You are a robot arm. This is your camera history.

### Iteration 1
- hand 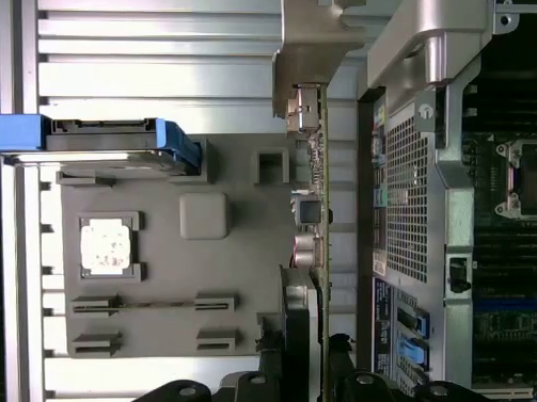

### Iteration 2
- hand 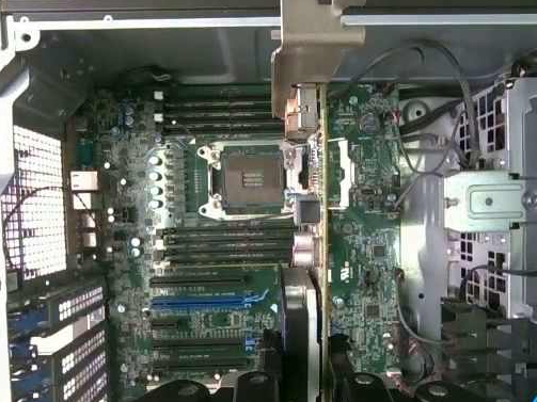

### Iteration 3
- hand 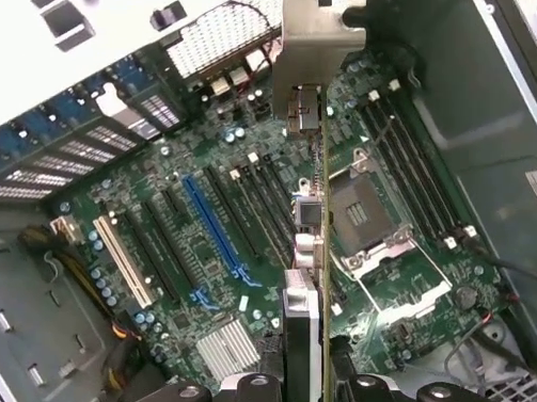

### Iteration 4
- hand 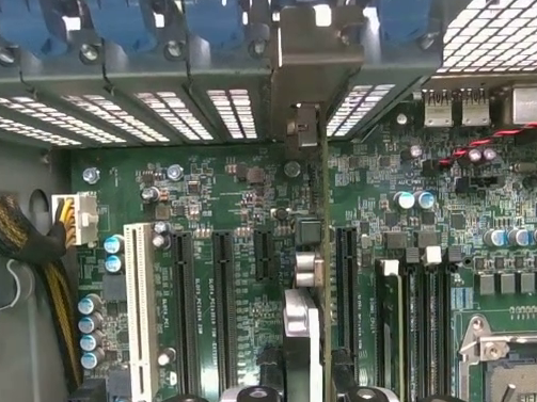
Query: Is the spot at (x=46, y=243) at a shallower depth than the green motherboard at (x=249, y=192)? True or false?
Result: True.
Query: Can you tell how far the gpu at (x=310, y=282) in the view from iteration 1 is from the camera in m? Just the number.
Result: 0.144
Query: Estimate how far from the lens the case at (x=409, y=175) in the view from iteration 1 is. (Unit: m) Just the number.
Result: 0.295
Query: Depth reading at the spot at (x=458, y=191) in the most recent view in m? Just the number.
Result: 0.210
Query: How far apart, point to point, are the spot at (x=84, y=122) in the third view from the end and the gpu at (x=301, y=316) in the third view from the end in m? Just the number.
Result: 0.324
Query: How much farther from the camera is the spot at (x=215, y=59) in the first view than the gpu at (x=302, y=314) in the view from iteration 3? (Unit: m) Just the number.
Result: 0.275
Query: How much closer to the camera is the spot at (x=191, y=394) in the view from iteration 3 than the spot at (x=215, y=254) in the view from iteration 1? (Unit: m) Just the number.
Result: 0.299
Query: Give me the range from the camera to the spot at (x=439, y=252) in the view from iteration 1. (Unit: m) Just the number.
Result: 0.241
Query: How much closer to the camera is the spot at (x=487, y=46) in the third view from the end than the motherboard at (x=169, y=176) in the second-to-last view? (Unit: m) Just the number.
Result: 0.054
